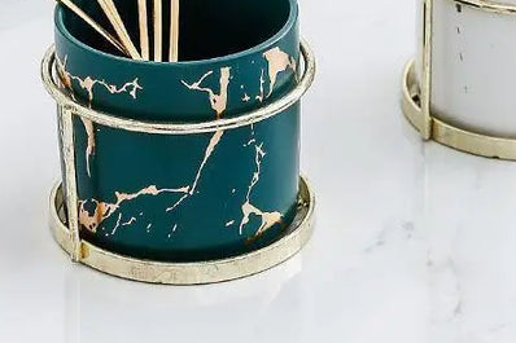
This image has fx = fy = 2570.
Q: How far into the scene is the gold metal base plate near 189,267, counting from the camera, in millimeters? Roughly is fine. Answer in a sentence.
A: The depth is 884 mm.
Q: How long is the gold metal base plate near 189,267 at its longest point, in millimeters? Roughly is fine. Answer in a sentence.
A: It comes to about 85 mm.
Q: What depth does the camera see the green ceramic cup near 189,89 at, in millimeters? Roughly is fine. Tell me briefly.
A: Around 856 mm.
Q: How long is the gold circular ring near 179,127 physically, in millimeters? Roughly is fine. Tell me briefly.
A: Estimated 82 mm.
